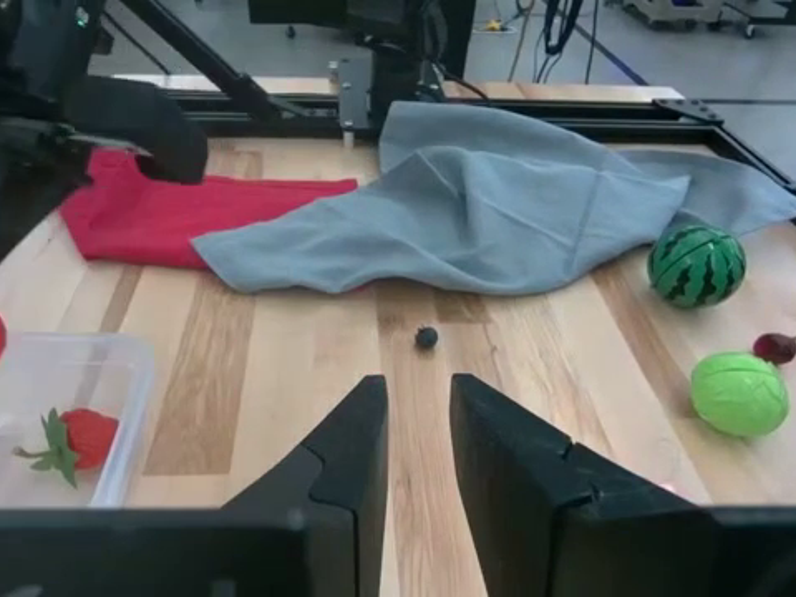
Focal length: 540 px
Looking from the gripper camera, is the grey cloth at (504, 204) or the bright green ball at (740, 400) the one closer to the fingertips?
bright green ball
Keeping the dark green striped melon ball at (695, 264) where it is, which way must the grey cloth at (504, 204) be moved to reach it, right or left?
right
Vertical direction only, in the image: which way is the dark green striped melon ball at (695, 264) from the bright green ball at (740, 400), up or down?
up
